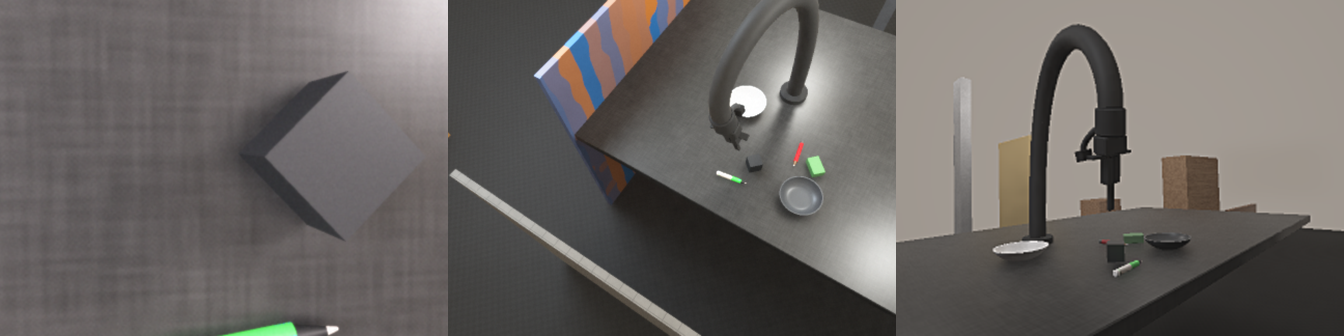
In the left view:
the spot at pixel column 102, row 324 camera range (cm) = 21.5
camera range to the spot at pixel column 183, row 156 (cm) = 21.8
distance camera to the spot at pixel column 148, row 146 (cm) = 21.5
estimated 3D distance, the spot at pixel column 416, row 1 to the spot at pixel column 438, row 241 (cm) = 9.5
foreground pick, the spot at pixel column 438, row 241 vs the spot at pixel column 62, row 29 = spot at pixel column 62, row 29
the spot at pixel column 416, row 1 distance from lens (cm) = 23.2
